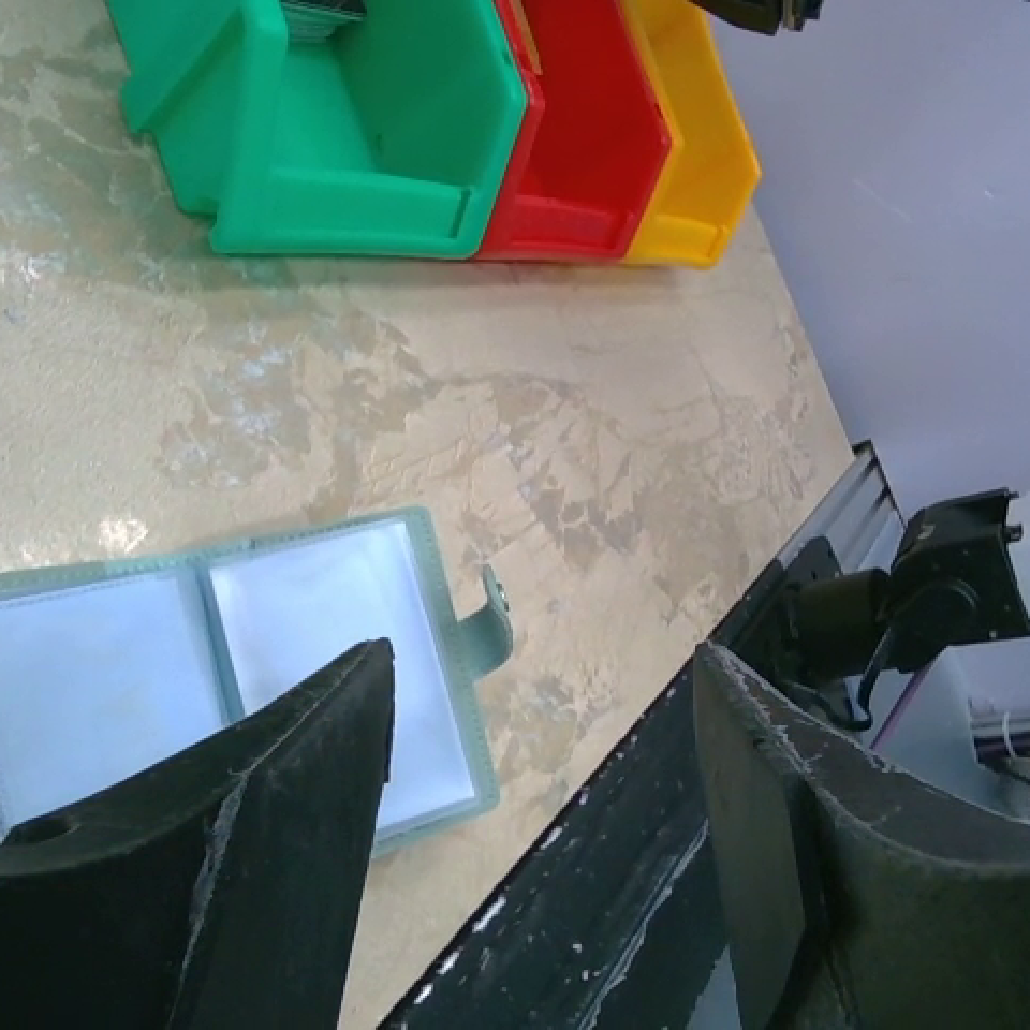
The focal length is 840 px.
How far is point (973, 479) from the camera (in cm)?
74.0
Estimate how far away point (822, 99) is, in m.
0.680
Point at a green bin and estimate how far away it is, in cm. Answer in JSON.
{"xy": [365, 140], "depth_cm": 35.6}
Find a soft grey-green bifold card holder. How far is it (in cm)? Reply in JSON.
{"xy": [41, 685], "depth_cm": 20.1}
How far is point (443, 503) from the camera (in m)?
0.341
